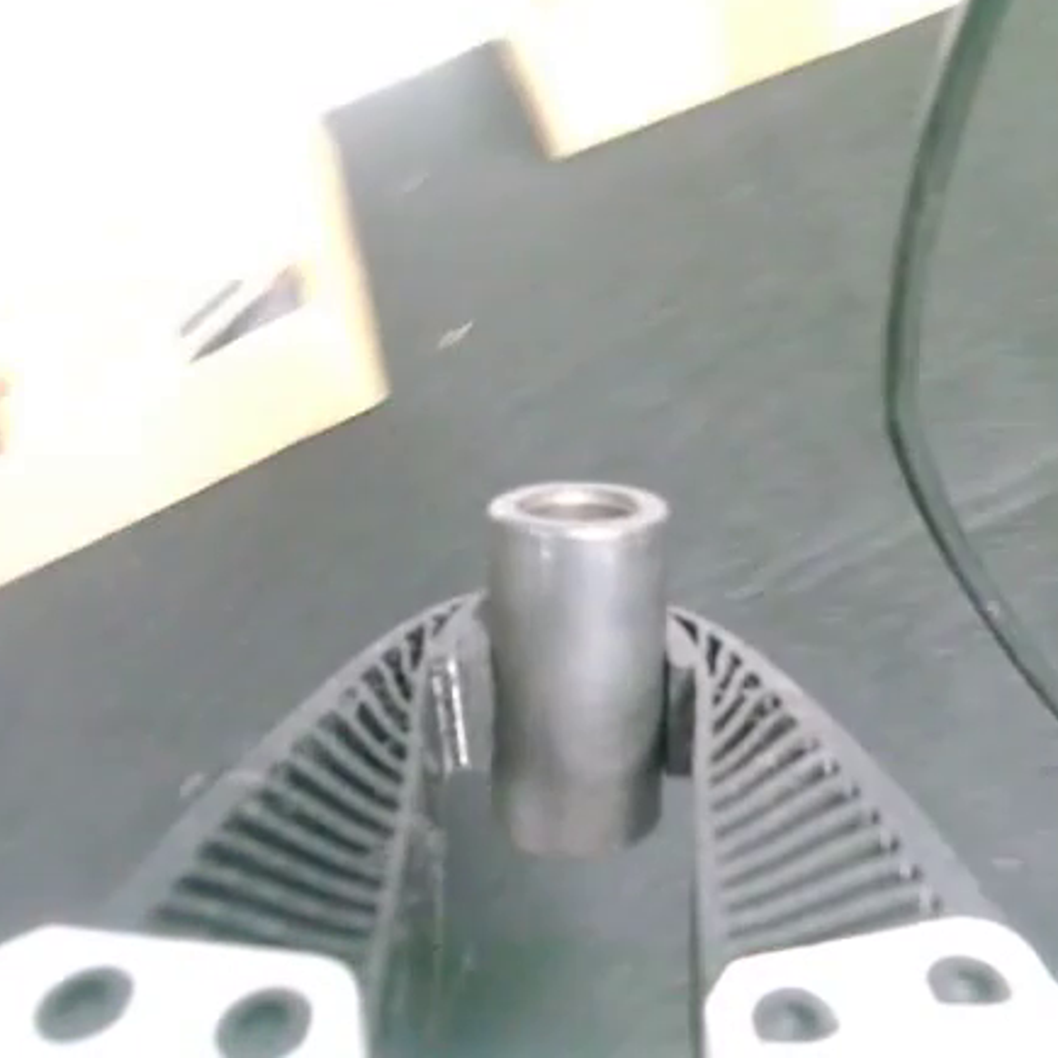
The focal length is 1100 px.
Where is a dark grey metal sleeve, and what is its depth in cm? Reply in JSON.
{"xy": [577, 670], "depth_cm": 11.1}
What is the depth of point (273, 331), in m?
0.33
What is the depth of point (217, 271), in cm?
42.5
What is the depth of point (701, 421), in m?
0.31
